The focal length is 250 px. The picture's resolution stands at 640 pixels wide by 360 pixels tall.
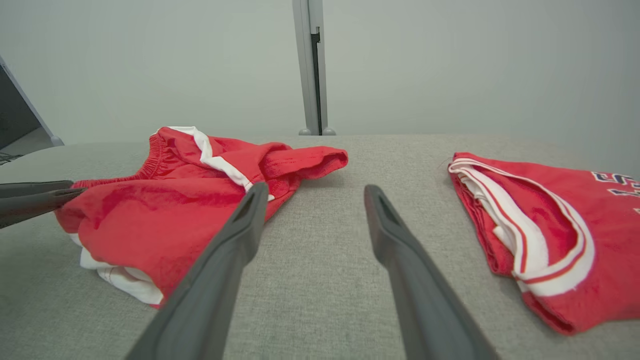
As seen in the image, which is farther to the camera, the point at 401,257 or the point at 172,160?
the point at 172,160

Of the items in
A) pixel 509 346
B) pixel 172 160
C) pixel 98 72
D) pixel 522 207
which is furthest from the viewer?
pixel 98 72

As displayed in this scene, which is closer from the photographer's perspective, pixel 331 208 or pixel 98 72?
pixel 331 208

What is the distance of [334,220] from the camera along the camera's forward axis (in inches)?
9.44

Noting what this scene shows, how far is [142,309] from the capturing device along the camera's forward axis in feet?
0.602

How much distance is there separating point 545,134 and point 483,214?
1.986 ft

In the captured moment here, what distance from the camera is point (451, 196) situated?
259 millimetres

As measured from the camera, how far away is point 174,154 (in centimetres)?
32.5

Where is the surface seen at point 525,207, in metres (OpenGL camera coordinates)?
(0.182, -0.026, -0.207)

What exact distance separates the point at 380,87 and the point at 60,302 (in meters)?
0.651

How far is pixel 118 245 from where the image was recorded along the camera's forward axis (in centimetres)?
18.1

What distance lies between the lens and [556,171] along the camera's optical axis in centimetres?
24.8

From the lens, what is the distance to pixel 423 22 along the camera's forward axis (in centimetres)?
51.4

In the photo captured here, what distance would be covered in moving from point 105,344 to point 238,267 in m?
0.182

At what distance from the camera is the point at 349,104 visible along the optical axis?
0.650 metres

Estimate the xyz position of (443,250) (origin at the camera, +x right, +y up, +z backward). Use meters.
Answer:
(0.108, -0.062, -0.206)

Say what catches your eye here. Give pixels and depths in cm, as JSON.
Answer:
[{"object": "shorts", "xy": [165, 210], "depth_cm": 21.6}, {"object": "jersey", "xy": [539, 225], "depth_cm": 19.1}]

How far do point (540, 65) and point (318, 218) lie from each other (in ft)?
2.116
